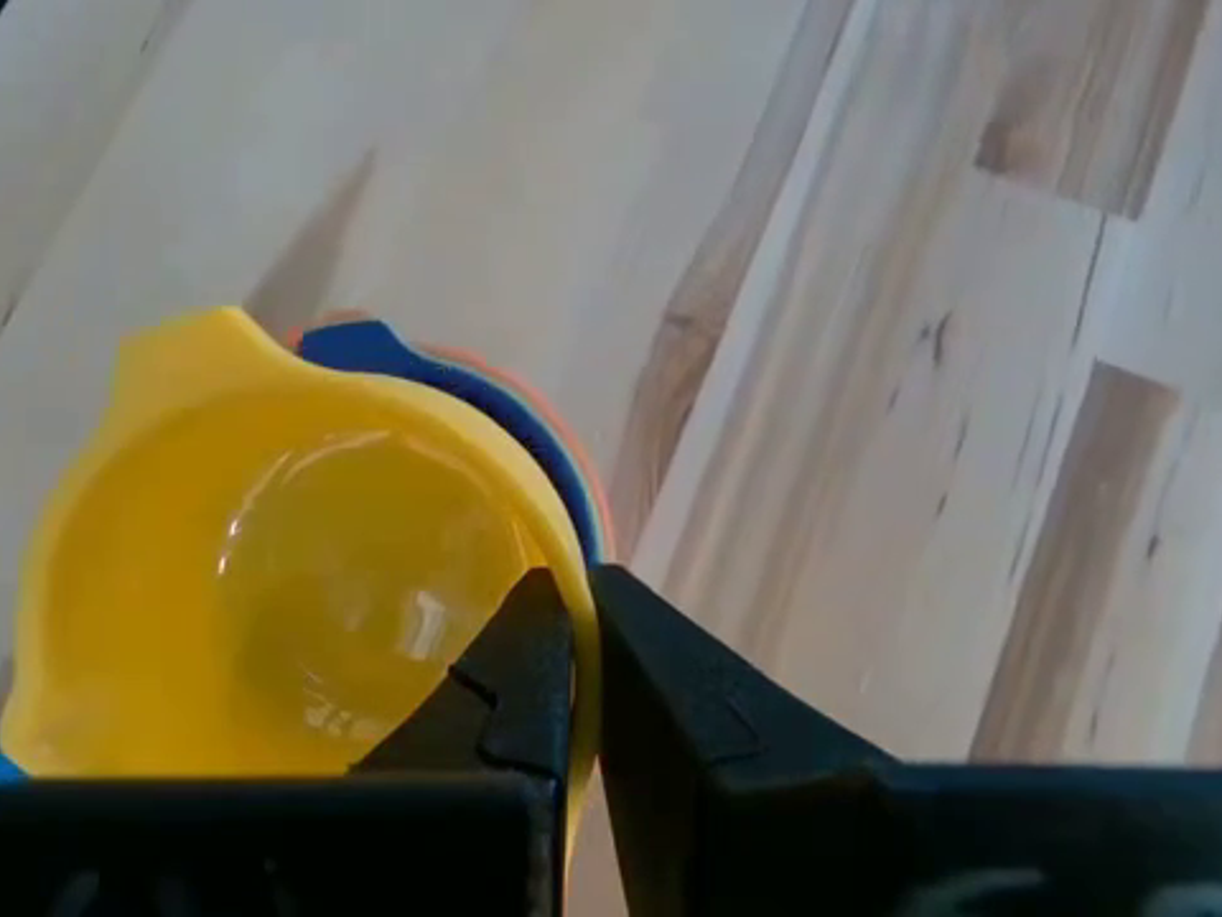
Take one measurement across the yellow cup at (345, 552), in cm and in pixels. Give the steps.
Actual size ≈ 6.6 cm
Edges: (34, 536), (580, 565)
Apparent size = √((580 - 34)² + (565 - 536)²) = 547 px
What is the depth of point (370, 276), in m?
0.220
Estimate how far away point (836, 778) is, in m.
0.040
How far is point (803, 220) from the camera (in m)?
0.218
